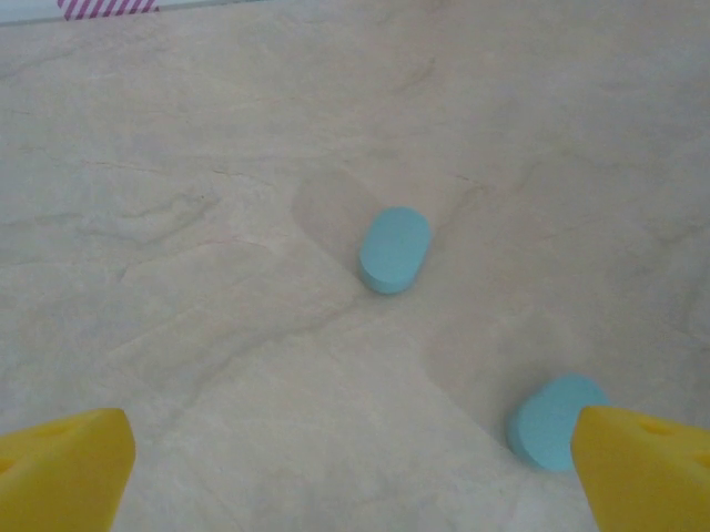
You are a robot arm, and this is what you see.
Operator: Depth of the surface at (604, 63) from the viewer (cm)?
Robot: Estimated at 41.2 cm.
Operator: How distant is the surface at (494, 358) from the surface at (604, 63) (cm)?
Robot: It comes to 32.4 cm.
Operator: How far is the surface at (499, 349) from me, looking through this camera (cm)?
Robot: It's about 28.0 cm away.
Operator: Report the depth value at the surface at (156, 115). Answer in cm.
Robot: The surface at (156, 115) sits about 36.1 cm away.
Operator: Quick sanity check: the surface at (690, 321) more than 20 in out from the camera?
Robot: no
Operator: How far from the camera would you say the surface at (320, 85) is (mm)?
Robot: 383 mm or so.
